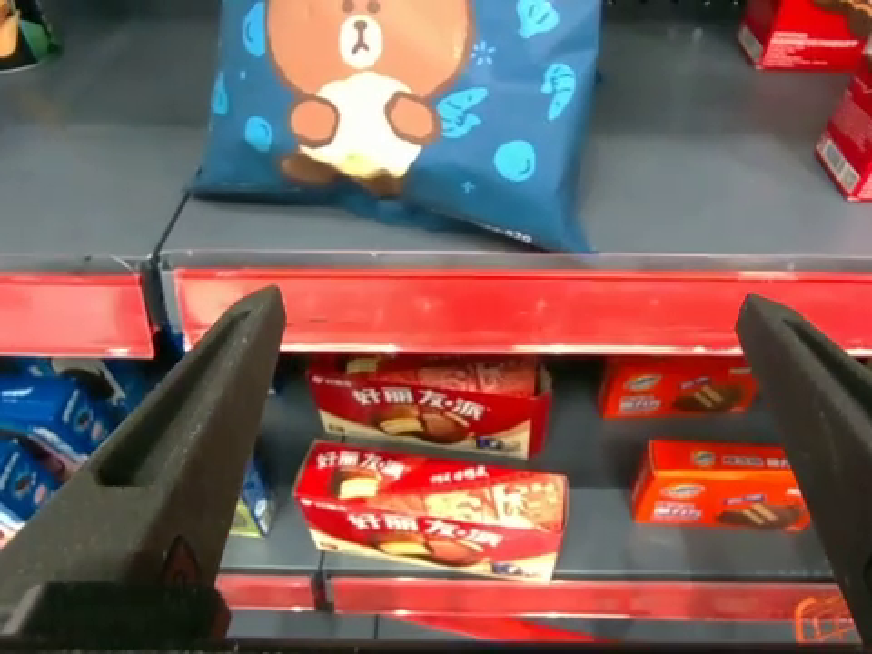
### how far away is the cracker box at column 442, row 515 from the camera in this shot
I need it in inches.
About 19.3 in.

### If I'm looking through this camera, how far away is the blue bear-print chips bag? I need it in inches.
About 8.8 in.

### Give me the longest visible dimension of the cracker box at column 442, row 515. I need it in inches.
About 8.9 in.

